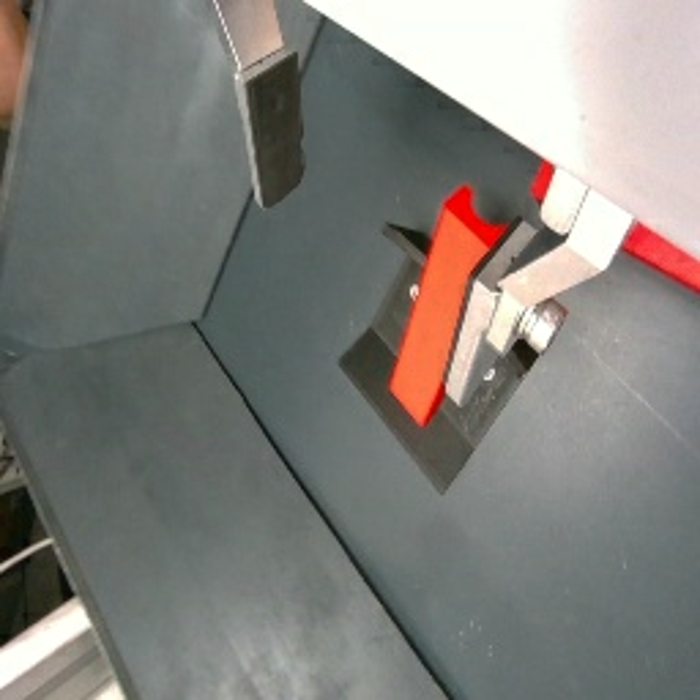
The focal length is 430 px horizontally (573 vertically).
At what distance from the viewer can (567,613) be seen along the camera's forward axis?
32.8cm

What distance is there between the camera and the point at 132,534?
1.381 feet

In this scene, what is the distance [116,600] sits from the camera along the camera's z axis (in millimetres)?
400

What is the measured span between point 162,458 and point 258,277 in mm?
175

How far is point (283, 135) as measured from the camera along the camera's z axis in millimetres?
142

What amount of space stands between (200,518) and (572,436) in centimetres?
34.2

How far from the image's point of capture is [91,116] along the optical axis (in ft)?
1.304

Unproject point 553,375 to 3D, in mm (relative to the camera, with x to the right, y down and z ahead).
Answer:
(160, 15, 320)

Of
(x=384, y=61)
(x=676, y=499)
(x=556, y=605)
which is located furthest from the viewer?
(x=384, y=61)

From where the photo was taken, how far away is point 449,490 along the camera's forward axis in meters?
0.368

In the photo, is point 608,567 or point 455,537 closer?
point 608,567

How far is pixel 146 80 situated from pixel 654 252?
41.5 cm

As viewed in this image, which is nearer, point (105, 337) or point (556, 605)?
point (556, 605)

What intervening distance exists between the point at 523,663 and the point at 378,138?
35.4 cm

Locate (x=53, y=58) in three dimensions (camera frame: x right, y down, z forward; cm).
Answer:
(-25.7, -19.4, 37.6)

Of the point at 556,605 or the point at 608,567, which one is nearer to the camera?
the point at 608,567

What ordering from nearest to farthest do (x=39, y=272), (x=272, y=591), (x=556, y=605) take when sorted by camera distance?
(x=556, y=605) < (x=272, y=591) < (x=39, y=272)

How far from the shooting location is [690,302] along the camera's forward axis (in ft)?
0.904

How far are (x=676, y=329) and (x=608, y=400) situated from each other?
54 mm

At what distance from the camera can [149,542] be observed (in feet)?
1.372

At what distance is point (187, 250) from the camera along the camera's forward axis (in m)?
0.458

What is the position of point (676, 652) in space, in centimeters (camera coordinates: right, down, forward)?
(23.3, 15.8, 29.5)

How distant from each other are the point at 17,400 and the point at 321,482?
347mm
